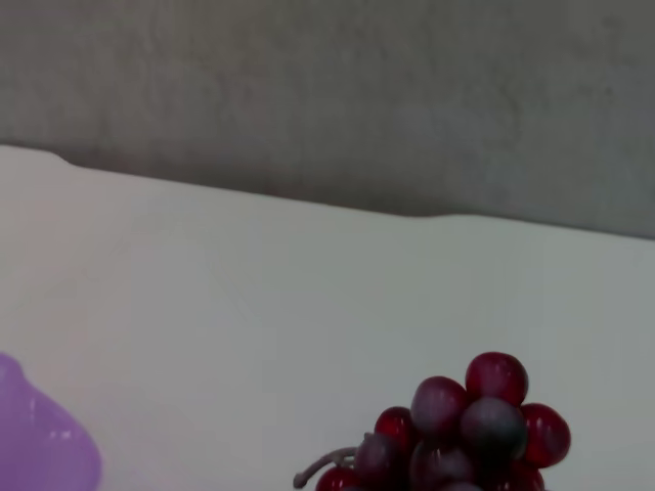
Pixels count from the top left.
Question: i need the depth for the spot at pixel x=404, y=157
Use a full sentence.
Answer: In camera coordinates, the spot at pixel x=404, y=157 has a depth of 52.1 cm.

Question: How far from the camera would you say the spot at pixel x=454, y=369 is? Use a full sentence.
Answer: In camera coordinates, the spot at pixel x=454, y=369 has a depth of 34.3 cm.

Question: Nearer to camera: the spot at pixel x=92, y=389, or the spot at pixel x=82, y=194? Use a full sentence.
Answer: Of the spot at pixel x=92, y=389 and the spot at pixel x=82, y=194, the camera is closer to the spot at pixel x=92, y=389.

Question: Report the depth value at the spot at pixel x=163, y=199. Use a full sentence.
Answer: From the lens, the spot at pixel x=163, y=199 is about 51.8 cm away.

